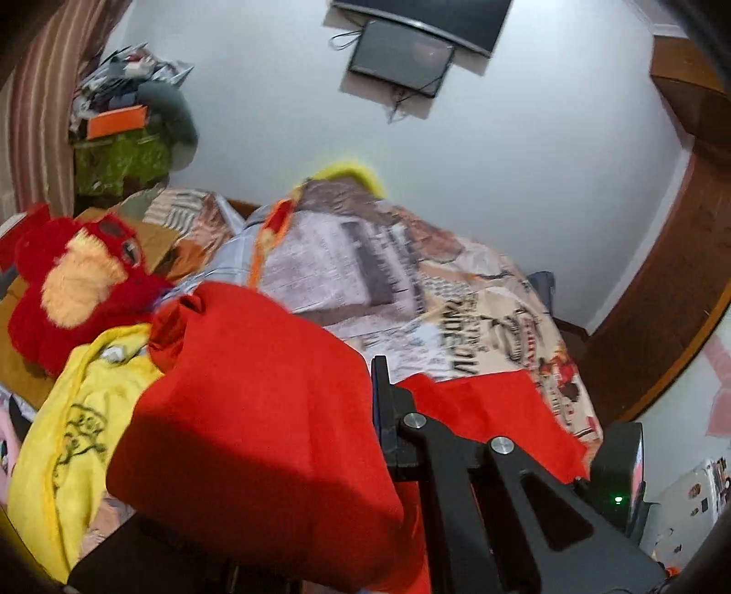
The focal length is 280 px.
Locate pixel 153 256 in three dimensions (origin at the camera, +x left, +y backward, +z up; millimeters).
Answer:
(447, -460, 79)

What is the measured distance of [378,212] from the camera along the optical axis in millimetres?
575

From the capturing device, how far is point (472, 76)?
911 millimetres

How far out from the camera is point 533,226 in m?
1.332

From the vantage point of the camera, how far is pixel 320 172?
1218 mm

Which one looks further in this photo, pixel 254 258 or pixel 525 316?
pixel 525 316

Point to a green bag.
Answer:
(123, 160)

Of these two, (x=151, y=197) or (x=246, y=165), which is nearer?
(x=151, y=197)

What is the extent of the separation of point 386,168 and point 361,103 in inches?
13.20

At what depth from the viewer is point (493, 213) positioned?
1.310 meters

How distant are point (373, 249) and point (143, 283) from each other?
1.319 feet

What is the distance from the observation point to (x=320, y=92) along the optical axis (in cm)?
99.9

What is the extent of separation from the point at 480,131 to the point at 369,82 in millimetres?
554

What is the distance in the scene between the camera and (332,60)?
35.71 inches

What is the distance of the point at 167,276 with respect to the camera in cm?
54.0

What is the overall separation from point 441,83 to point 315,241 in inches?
39.48

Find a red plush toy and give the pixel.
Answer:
(77, 283)

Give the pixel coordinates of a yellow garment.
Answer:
(69,433)

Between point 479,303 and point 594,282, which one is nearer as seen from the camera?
point 479,303

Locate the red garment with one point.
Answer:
[256,411]

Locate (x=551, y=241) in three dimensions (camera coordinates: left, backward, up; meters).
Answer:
(-1.087, -1.373, 0.307)
